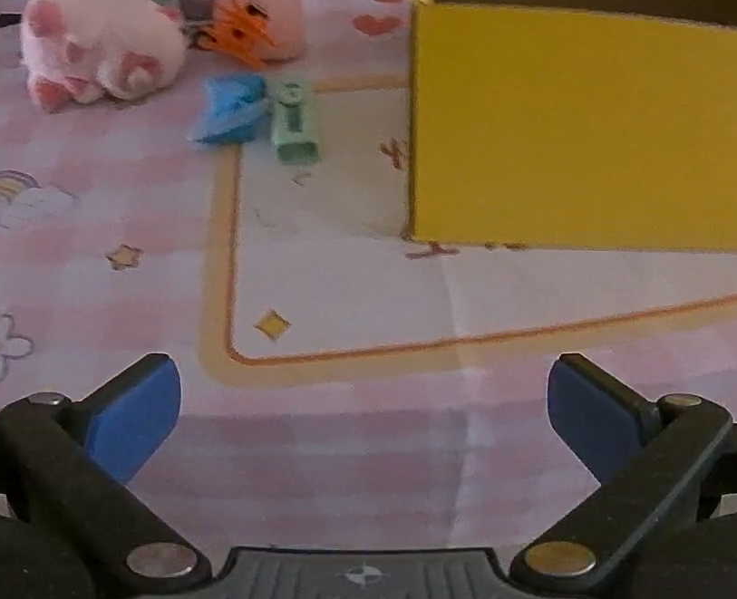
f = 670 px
> How far is pixel [720, 72] from pixel [188, 248] (centimeters)?
24.4
> How far is pixel [683, 139] from pixel [282, 226] (centimeters)?
18.5
> How far is pixel [227, 255] from pixel [481, 59] (centimeters)?
14.5
> Which of these is closer to the viewer: pixel [481, 59] or pixel [227, 255]?
pixel [481, 59]
> Which of these is closer to the viewer: pixel [188, 248] or pixel [683, 139]?
pixel [683, 139]
> Say whether pixel [720, 72] is located less than 29 cm from the camera that shot this. Write 1 for yes and 0 for no.
1
> Is pixel [479, 77] in front of pixel [282, 226], as seen from the camera? Write 1 for yes and 0 for no.
1
